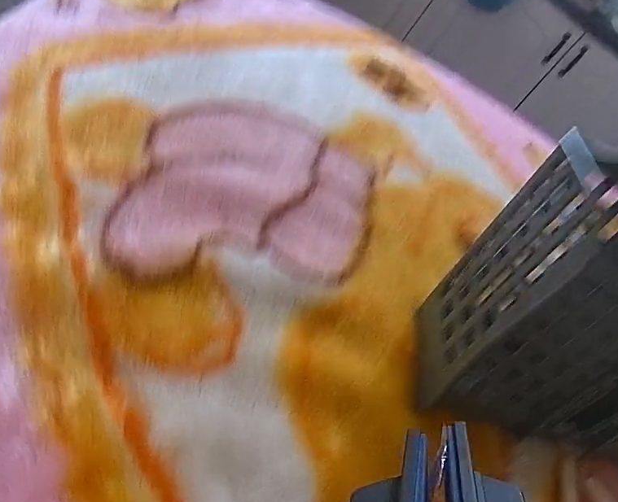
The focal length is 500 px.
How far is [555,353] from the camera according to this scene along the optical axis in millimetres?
182

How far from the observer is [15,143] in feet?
0.713

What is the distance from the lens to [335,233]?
0.889 ft

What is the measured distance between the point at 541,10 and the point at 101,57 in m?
1.338

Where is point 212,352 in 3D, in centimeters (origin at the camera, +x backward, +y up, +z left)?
(-19.2, -3.8, 3.8)

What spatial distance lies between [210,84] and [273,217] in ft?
0.403

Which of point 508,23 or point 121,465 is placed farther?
point 508,23

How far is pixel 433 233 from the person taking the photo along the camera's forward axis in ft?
1.032

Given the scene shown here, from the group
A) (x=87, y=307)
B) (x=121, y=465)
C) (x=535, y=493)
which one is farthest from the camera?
(x=535, y=493)

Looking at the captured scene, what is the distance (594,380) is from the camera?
0.188m

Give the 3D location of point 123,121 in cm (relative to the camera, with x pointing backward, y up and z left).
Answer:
(-25.9, 7.3, 10.5)

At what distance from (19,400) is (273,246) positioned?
0.138 meters

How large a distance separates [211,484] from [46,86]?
0.763 feet

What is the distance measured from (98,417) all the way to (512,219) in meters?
0.186

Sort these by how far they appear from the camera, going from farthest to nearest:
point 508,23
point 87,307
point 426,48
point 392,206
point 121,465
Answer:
1. point 426,48
2. point 508,23
3. point 392,206
4. point 87,307
5. point 121,465

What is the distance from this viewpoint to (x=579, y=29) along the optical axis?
1.208 m

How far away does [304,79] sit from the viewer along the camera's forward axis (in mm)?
382

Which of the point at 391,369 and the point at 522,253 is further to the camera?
the point at 391,369

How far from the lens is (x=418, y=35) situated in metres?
1.402

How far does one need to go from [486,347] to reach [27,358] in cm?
17.4

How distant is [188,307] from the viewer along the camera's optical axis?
0.661ft

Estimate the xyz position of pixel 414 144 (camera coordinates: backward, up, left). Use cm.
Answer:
(-38.6, 8.5, -8.0)

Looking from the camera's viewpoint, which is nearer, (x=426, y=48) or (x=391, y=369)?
(x=391, y=369)
